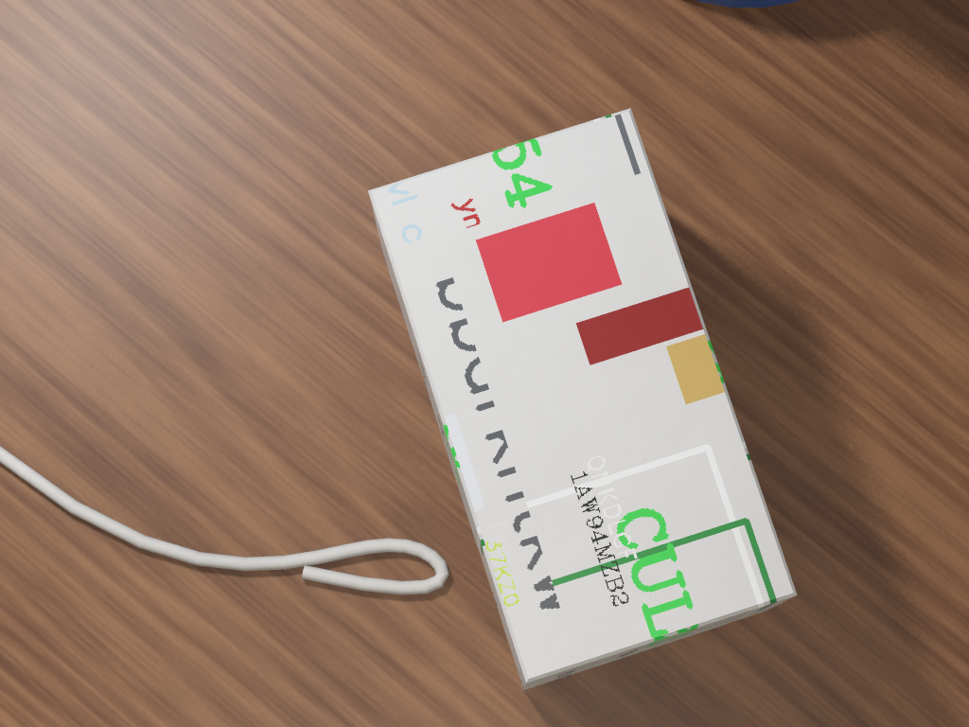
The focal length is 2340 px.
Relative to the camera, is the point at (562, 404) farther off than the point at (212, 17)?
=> Nope.
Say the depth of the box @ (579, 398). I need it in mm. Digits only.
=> 563
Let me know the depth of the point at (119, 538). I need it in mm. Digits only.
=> 633
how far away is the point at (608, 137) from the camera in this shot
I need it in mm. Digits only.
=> 574
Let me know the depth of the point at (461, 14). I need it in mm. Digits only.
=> 658
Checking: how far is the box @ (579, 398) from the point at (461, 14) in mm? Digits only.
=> 145
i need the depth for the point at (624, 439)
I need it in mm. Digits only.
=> 562
